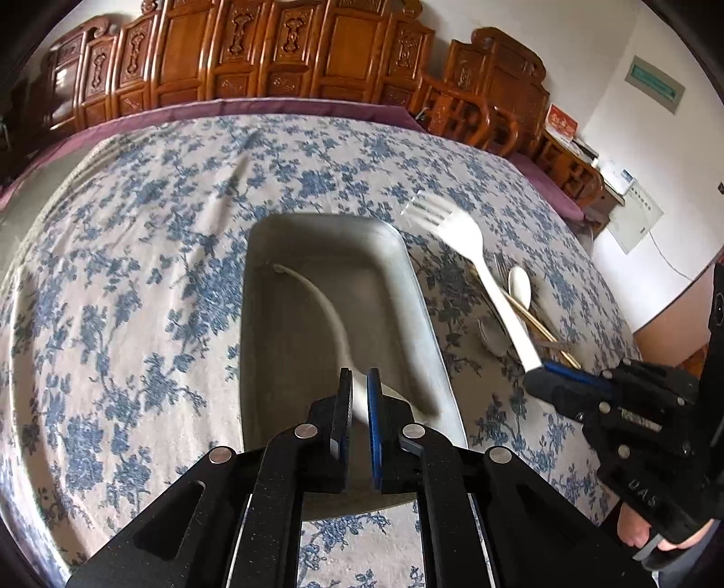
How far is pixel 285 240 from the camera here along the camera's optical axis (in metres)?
0.226

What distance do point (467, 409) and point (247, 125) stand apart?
55.9cm

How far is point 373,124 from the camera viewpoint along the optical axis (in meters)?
0.521

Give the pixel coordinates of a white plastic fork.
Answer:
[461,234]

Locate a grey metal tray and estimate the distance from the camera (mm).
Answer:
(267, 343), 202 mm

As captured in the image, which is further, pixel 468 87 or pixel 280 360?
pixel 468 87

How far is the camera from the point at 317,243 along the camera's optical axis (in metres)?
0.238

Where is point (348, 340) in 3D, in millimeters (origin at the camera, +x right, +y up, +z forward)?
(-10, -26, 220)

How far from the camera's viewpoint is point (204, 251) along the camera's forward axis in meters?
0.233

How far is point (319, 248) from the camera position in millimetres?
242

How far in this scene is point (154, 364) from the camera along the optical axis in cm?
16.7

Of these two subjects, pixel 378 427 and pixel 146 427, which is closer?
pixel 378 427

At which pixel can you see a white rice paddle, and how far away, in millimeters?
(326, 311), 229 millimeters

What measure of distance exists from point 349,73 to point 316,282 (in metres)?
1.129

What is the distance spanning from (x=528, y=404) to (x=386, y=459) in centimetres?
22.8

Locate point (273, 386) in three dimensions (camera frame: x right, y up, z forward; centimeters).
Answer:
(-6.2, -5.6, 18.6)

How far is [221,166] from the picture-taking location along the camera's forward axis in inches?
12.48

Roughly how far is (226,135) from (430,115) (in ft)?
2.860

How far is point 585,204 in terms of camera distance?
991 mm

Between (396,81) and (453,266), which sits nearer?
(453,266)
